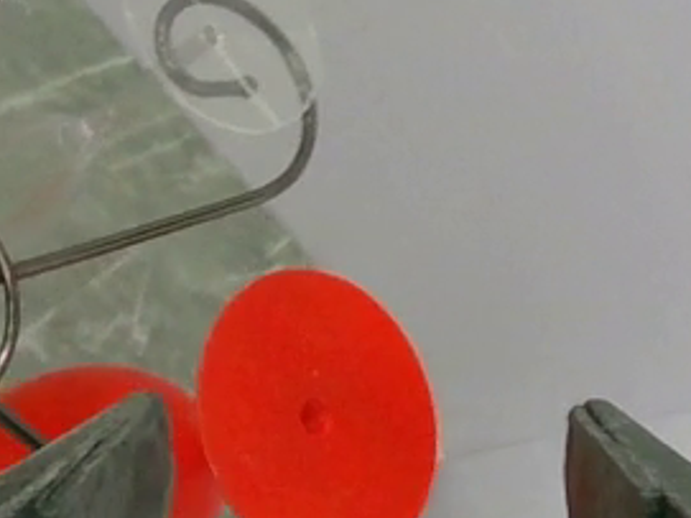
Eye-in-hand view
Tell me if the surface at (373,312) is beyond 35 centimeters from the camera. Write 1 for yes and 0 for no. 0
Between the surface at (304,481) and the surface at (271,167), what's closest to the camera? the surface at (304,481)
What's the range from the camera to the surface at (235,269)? around 68 centimeters
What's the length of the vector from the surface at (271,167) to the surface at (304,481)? around 46 centimeters
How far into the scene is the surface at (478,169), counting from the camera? around 60 centimeters
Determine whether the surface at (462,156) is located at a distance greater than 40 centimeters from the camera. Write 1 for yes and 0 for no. 1
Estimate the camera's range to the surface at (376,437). around 26 centimeters
